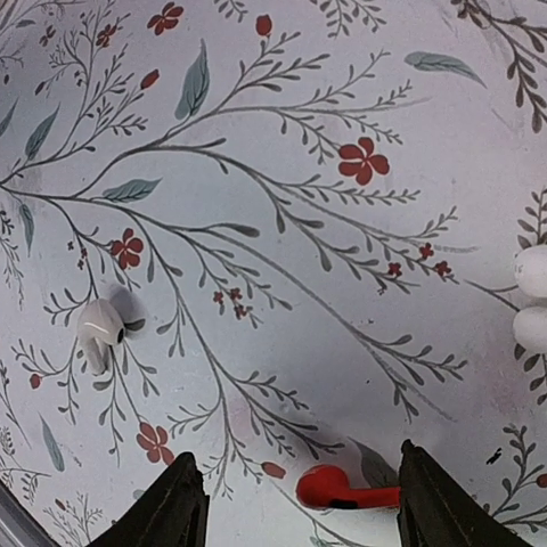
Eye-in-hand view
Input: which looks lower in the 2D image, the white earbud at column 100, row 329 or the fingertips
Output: the fingertips
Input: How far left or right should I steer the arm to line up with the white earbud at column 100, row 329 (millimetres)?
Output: 69 mm left
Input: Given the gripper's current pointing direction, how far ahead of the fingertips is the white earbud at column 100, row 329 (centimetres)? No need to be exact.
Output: 4 cm
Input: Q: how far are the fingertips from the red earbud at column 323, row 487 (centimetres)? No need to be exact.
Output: 2 cm
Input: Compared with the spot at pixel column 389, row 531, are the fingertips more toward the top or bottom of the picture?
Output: top
